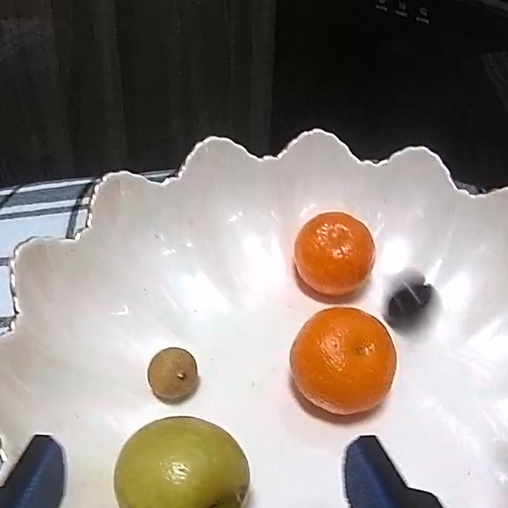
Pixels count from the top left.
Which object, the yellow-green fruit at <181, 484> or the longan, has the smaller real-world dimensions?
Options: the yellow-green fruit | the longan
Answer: the longan
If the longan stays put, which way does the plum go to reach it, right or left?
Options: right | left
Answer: left
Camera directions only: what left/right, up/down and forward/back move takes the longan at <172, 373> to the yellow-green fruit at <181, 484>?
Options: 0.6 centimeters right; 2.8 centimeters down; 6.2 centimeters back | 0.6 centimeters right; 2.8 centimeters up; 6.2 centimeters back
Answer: 0.6 centimeters right; 2.8 centimeters down; 6.2 centimeters back
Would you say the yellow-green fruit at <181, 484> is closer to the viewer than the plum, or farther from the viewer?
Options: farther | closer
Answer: closer
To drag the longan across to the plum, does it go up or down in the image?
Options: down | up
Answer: up
